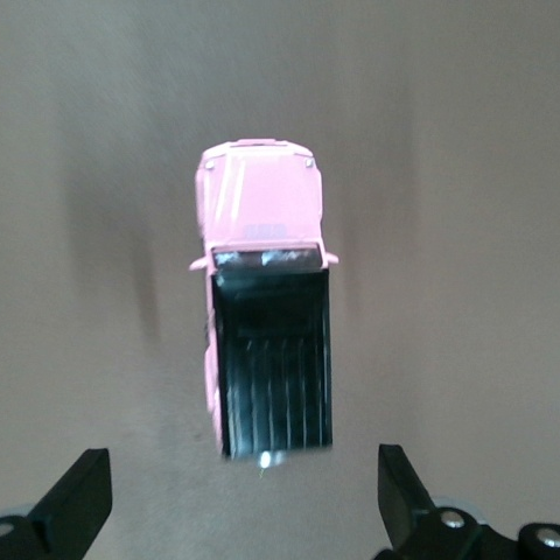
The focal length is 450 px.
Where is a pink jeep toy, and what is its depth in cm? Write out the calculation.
Location: (265, 261)
Edge pixels: (206, 303), (327, 289)
Apparent size = √((327 - 206)² + (303 - 289)²) = 122 px
Physical size ≈ 3.9 cm
Depth = focal length · physical size / apparent size = 450 · 3.9 / 122 = 14.4 cm
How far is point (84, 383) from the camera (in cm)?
20.6
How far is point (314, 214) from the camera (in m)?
0.16
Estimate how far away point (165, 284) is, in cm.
20.5
